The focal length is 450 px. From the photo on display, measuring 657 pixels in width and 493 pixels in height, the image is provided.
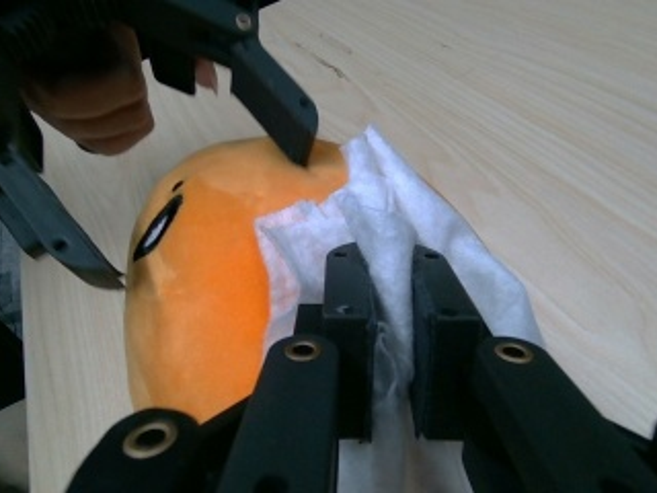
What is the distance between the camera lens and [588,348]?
174mm

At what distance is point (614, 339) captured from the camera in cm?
17.4

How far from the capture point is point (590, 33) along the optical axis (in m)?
0.321

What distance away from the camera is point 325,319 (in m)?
0.073

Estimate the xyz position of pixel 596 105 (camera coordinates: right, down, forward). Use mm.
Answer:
(164, -86, 269)

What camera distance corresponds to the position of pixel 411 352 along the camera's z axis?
0.088m

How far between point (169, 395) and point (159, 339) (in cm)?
1.3

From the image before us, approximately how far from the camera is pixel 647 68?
28.1 cm

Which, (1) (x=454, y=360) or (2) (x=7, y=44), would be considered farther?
(2) (x=7, y=44)

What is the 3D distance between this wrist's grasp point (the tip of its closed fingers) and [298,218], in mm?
25

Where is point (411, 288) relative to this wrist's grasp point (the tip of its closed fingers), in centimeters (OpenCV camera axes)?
(0.7, 0.0, -1.8)

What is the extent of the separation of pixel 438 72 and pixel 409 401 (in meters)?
0.298

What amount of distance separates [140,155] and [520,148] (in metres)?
0.268

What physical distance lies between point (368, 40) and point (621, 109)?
21.1 centimetres

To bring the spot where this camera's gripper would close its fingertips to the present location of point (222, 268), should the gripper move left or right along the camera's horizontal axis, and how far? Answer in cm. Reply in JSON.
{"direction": "left", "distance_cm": 3.6}

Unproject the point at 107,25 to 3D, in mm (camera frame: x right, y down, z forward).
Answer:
(-78, -78, 157)

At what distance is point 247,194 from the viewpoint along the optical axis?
0.127 m

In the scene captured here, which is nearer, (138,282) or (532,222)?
(138,282)

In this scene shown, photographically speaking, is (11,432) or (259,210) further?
(11,432)

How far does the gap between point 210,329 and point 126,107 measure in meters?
0.115

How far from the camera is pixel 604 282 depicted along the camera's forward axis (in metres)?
0.191

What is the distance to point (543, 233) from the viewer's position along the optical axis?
21.5 centimetres

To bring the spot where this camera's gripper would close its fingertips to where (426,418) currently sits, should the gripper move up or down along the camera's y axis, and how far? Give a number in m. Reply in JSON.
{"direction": "down", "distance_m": 0.022}

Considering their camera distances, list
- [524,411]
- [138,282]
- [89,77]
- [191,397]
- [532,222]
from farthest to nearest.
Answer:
[532,222]
[89,77]
[138,282]
[191,397]
[524,411]

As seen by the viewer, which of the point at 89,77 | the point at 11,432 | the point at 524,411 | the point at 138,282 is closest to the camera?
the point at 524,411

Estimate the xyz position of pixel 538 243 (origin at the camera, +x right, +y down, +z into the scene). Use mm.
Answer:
(101, -1, 212)

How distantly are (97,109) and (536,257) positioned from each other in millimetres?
195
